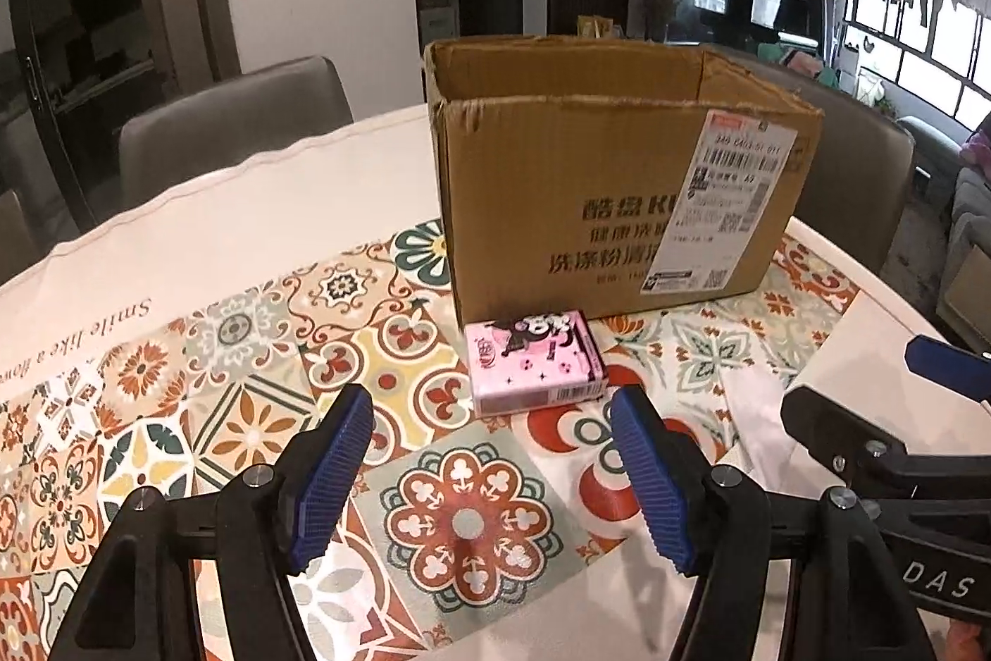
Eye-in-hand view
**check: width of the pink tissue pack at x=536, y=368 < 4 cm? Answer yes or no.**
no

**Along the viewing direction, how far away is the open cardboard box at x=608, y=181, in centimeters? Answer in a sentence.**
From where the picture was taken, the open cardboard box at x=608, y=181 is about 20.4 cm away.

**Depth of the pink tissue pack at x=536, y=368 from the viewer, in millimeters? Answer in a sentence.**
The distance from the camera to the pink tissue pack at x=536, y=368 is 220 mm.

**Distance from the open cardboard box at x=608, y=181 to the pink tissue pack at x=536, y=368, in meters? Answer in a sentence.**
The estimated distance from the open cardboard box at x=608, y=181 to the pink tissue pack at x=536, y=368 is 0.101 m.

